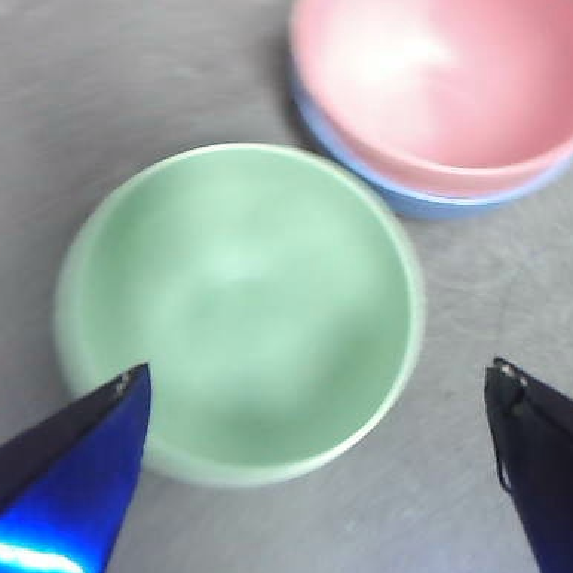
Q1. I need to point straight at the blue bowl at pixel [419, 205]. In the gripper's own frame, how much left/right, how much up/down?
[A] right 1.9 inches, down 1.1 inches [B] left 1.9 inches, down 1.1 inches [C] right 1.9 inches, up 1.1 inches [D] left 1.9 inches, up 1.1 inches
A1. [A] right 1.9 inches, down 1.1 inches

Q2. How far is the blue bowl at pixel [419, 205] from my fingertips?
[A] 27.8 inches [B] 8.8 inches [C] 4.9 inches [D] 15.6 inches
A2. [B] 8.8 inches

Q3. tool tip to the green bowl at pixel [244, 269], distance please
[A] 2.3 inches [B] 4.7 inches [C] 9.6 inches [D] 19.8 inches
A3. [C] 9.6 inches

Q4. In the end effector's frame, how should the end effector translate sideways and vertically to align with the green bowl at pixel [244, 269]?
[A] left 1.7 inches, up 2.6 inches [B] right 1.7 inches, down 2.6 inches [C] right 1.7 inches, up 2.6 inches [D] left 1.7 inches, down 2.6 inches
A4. [D] left 1.7 inches, down 2.6 inches

